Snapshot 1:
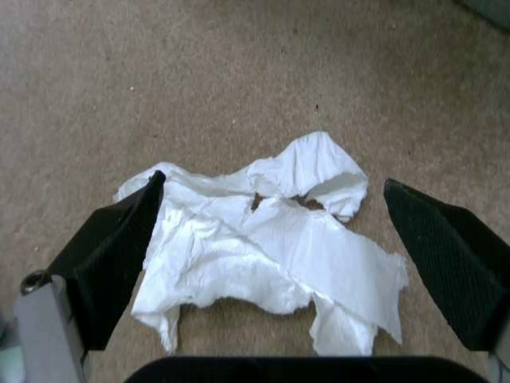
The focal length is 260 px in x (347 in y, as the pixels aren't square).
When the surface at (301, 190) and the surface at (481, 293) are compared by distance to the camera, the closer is the surface at (481, 293).
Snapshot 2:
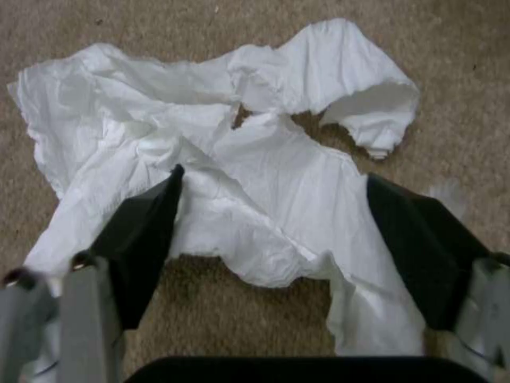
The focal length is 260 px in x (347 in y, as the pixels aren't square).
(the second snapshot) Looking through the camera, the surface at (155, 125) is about 140mm away.
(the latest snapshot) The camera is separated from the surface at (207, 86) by 149mm.
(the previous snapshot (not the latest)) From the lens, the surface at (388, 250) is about 192mm away.
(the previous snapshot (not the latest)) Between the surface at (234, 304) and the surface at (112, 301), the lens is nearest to the surface at (112, 301).
